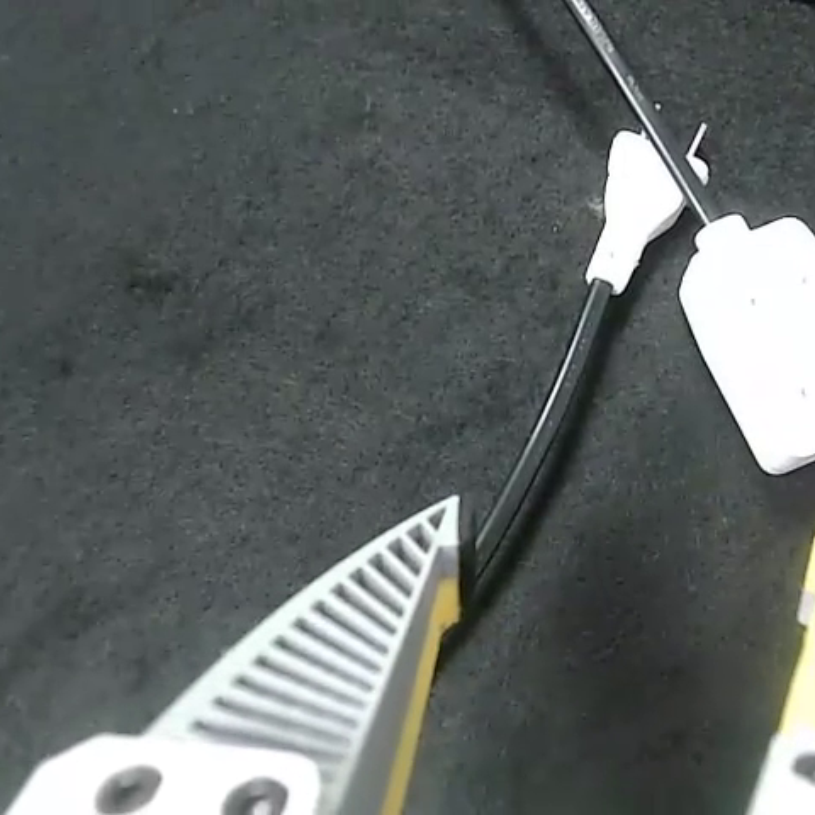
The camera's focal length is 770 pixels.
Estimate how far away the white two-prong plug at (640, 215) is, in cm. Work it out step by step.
Physical span: about 1.7 cm
Edges: (605, 209), (673, 222)
Apparent span = sqrt((673 - 605)^2 + (222 - 209)^2) = 69 px
Depth = focal length * physical span / apparent span = 770 * 1.7 / 69 = 19.0 cm
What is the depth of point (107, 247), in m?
0.198
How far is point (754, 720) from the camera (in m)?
0.151
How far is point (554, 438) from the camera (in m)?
0.169
